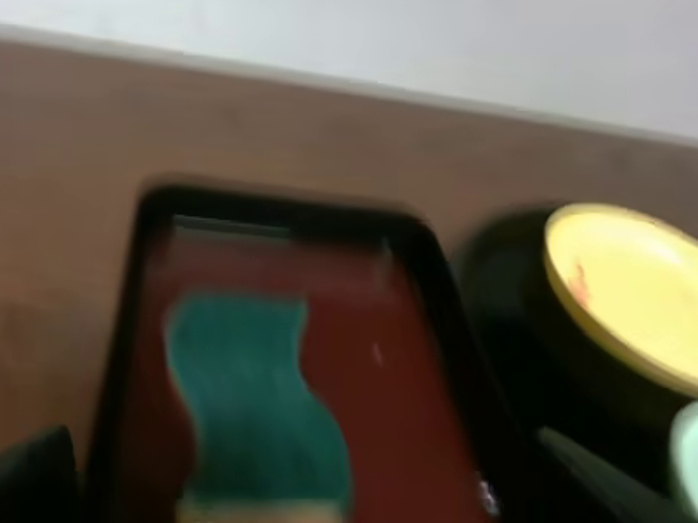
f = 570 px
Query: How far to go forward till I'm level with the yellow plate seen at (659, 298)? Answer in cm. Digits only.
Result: 30.2
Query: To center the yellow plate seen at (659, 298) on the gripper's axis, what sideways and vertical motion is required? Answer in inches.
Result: right 10.9 and down 5.7
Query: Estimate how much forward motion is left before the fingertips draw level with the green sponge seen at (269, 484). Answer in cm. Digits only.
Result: 10.0
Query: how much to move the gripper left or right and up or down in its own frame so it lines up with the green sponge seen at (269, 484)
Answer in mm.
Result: left 12 and down 118
